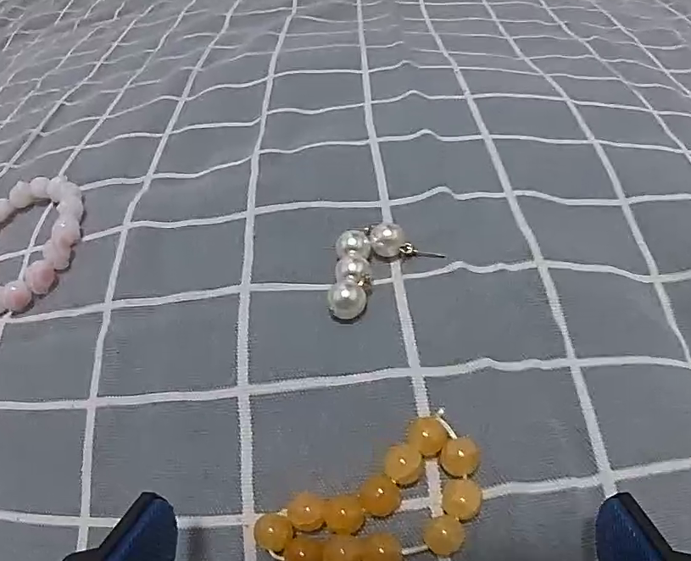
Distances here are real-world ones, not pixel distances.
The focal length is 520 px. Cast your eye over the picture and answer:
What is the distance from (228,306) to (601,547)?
0.129 meters

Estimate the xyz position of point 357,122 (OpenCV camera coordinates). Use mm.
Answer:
(4, -71, 228)

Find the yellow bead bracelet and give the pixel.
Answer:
[377, 510]

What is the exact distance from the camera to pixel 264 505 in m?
0.125

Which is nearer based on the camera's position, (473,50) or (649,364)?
(649,364)

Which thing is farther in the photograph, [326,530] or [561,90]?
[561,90]

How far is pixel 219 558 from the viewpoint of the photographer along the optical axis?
11.6 cm

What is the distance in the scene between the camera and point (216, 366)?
15.2 cm

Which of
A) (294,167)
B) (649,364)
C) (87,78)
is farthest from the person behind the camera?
(87,78)

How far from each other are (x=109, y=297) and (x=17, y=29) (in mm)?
556

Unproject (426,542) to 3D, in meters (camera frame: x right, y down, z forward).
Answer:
(0.019, 0.062, 0.113)

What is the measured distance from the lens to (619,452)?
0.403ft

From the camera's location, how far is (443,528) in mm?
114

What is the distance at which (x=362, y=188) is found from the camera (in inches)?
7.74

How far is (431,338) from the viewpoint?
15.1 cm

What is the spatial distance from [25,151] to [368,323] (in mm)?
233

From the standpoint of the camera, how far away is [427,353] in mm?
148

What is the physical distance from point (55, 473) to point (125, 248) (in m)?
0.087
